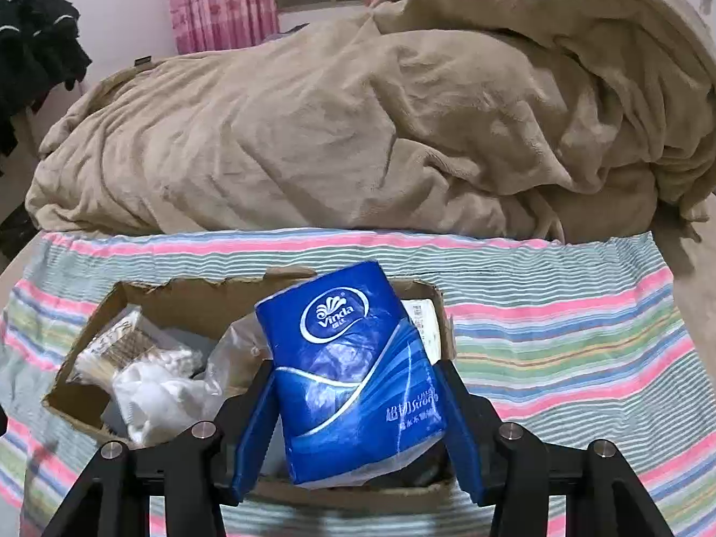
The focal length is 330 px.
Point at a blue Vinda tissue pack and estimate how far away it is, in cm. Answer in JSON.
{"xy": [356, 382], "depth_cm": 10.0}
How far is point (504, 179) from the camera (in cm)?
29.8
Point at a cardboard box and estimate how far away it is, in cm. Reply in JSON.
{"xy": [201, 307], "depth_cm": 22.5}
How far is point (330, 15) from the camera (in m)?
1.948
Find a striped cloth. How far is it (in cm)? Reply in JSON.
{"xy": [575, 339], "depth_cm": 23.4}
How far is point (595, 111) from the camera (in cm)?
23.0
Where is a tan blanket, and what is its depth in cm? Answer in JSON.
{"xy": [521, 93], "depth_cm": 24.2}
